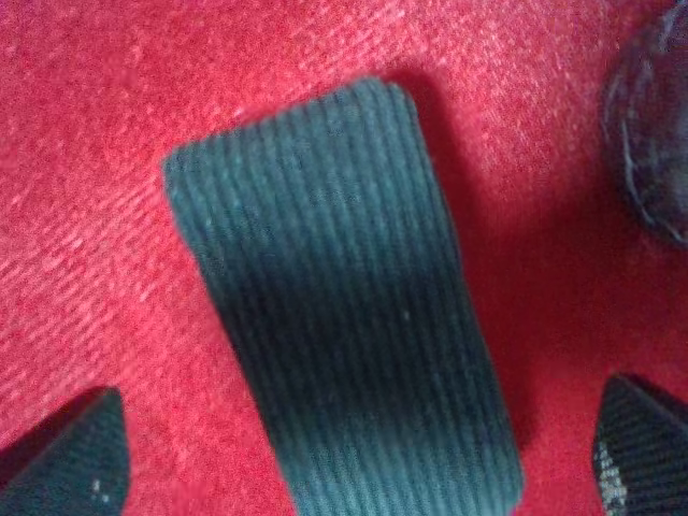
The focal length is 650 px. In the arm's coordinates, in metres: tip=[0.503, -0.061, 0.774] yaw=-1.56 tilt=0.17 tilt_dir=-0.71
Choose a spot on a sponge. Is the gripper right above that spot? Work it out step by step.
Sponge: at (344, 302)
Where the gripper would land: (355, 377)
Error right in the image ≈ -0.002 m
Error up in the image ≈ 0.018 m
Image right, in the arm's axes = (cos(yaw), sin(yaw)) = (cos(-1.56), sin(-1.56)) = (0.011, -1.000)
Image up, in the arm's axes = (-sin(yaw), cos(yaw)) = (1.000, 0.011)
Move = error right × image right + error up × image up = -0.002 × (0.011, -1.000) + 0.018 × (1.000, 0.011) = (0.018, 0.002) m
New position = tip + move = (0.503, -0.061) + (0.018, 0.002) = (0.521, -0.059) m
Length of the move = √(0.018² + 0.002²) = 0.018 m
Lined up (within 0.02 m)? 0.018 < 0.02, so yes
